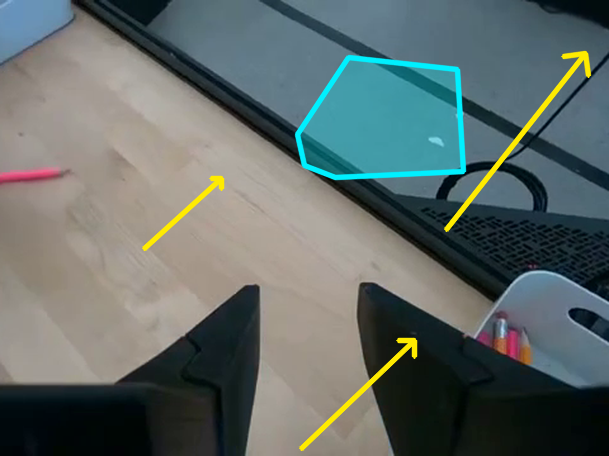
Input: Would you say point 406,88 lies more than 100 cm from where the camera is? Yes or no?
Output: Yes.
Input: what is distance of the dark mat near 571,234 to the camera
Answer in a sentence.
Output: Seen from the camera, the dark mat near 571,234 lies at a depth of 70 cm.
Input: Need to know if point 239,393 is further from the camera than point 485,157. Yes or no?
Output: No.
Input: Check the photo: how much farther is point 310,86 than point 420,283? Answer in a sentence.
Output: Along the depth axis, point 310,86 lies beyond point 420,283 by 131 cm.
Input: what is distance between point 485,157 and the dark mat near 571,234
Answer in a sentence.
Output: The vector from point 485,157 to the dark mat near 571,234 has a length of 88 cm.
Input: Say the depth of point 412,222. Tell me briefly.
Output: Point 412,222 sits 35 cm from the camera.
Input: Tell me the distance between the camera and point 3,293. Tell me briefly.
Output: Point 3,293 sits 32 cm from the camera.
